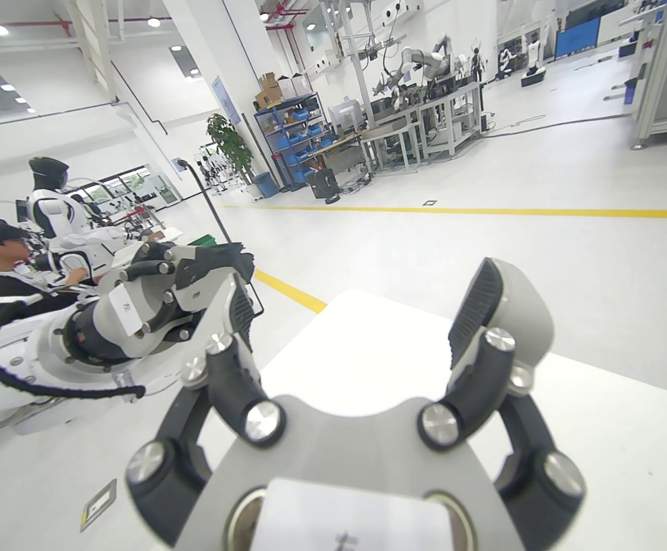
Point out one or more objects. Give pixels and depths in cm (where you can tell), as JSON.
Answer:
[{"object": "desk", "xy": [396, 339], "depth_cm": 44.7}, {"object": "zip tie", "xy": [208, 201]}]

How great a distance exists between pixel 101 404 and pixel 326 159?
3.85m

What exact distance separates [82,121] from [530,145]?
322.05 inches

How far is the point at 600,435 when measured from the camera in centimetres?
25.8

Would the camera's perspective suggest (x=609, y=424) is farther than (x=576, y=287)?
No

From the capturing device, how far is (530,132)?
3.20 m

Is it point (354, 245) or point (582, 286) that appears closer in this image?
point (582, 286)

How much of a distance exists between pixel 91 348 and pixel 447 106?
399.4 cm

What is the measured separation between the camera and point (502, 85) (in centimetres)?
516.9

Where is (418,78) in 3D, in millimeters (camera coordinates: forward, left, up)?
(3589, -1001, 2778)

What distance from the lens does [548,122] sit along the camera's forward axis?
3236 millimetres

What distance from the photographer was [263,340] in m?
1.55

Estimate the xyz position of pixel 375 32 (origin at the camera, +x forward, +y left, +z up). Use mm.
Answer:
(3858, -373, 3741)

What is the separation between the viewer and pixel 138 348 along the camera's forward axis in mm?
183

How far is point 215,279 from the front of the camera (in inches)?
6.86

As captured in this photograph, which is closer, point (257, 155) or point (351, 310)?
point (351, 310)

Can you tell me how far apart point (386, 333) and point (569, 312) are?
1.10m

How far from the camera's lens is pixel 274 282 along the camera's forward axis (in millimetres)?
2155
